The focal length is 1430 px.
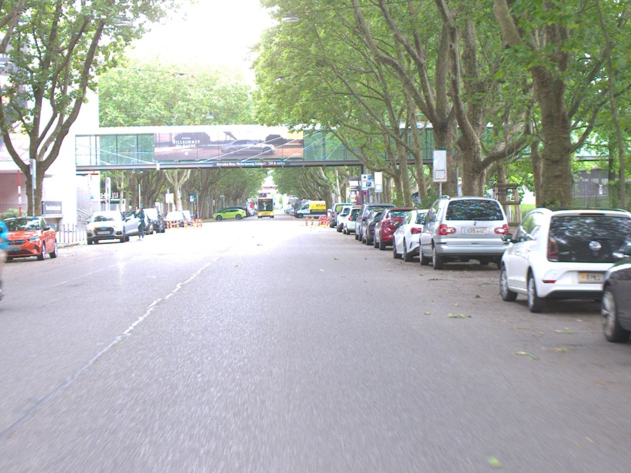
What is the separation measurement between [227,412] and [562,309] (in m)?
11.1

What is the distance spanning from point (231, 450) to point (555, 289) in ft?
37.5

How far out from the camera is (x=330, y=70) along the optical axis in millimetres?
75303

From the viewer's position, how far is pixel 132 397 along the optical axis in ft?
36.6

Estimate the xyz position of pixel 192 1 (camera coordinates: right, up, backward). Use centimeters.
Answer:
(-557, 1059, -6502)

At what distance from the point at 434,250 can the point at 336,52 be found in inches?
1339

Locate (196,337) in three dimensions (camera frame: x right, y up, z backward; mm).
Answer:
(-1322, -1120, -15958)

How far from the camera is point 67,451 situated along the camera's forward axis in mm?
8713

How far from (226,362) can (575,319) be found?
6901mm

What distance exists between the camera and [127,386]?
11.8m

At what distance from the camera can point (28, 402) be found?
35.9ft

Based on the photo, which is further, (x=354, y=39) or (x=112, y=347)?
(x=354, y=39)

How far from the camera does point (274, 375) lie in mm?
12433

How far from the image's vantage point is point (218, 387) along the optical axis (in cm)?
1173

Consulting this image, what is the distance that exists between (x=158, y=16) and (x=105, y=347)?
47245mm

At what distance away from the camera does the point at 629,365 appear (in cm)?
1342

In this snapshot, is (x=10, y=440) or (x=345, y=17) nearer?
(x=10, y=440)

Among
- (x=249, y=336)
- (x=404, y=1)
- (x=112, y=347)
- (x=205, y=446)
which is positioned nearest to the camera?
(x=205, y=446)

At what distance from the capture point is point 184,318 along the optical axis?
18.5 m

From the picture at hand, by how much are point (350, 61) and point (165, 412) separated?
2588 inches

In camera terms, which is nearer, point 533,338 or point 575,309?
point 533,338

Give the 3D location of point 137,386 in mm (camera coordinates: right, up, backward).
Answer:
(-1449, -1215, -11635)

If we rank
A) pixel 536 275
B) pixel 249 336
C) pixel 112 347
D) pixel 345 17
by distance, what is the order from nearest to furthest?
1. pixel 112 347
2. pixel 249 336
3. pixel 536 275
4. pixel 345 17
